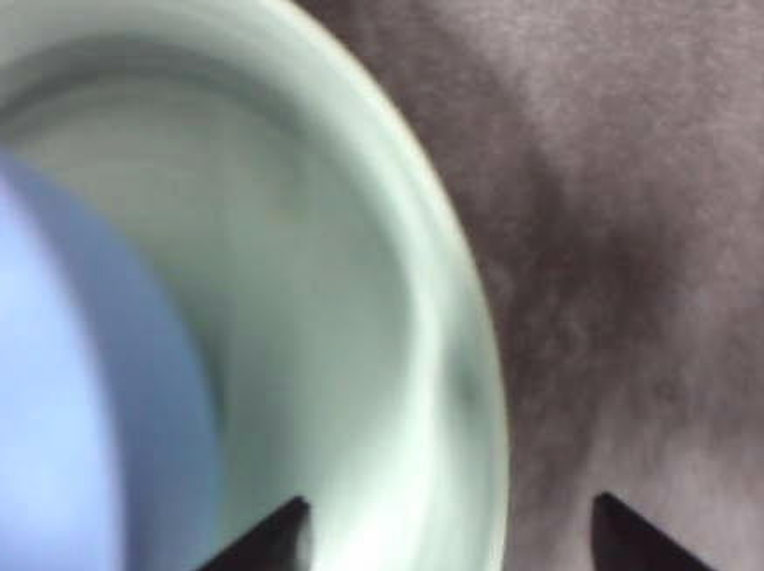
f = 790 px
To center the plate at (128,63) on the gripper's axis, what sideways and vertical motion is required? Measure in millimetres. left: 75, then up: 64
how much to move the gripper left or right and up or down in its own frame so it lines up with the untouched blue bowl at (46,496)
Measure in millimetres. left: 93, then down: 29
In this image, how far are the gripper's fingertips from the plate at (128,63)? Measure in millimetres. 133
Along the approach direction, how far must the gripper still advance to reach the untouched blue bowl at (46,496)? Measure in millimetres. 52
